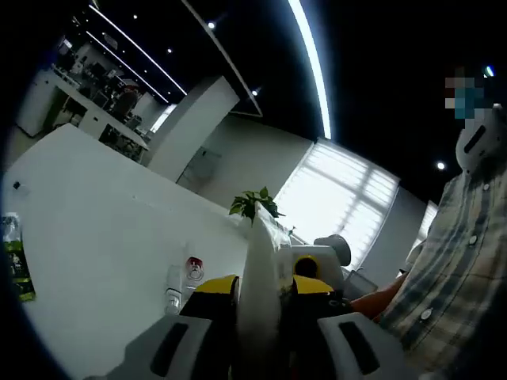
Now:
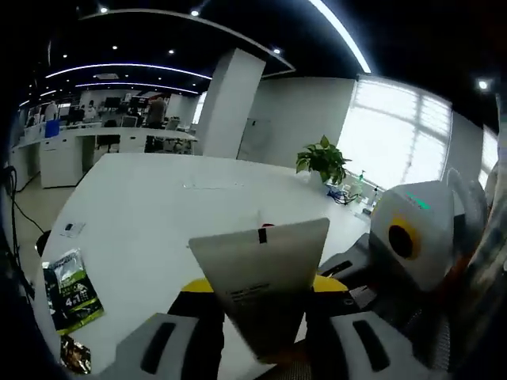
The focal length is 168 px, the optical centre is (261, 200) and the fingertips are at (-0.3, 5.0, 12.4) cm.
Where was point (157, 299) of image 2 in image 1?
[83, 304]
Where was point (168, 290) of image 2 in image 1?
[92, 298]
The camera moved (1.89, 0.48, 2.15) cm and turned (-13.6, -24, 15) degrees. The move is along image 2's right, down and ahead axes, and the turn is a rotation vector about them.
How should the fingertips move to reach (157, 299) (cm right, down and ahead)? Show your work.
Same point in image 1: (83, 304)
Lens distortion: too large to triangulate
Estimated depth ≈ 17.7 cm
Right of the camera ≈ -15.2 cm
Down from the camera ≈ 14.5 cm
From the fingertips = (right, down, depth) − fingertips = (-15.2, 14.5, 17.7) − (-0.3, 5.0, 12.4) = (-14.9, 9.5, 5.3) cm
Between the fingers? no
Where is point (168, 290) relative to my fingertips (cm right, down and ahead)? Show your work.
Same point in image 1: (92, 298)
Lens distortion: too large to triangulate
Estimated depth ≈ 19.9 cm
Right of the camera ≈ -14.2 cm
Down from the camera ≈ 13.9 cm
From the fingertips = (right, down, depth) − fingertips = (-14.2, 13.9, 19.9) − (-0.3, 5.0, 12.4) = (-13.9, 8.9, 7.5) cm
Between the fingers? no
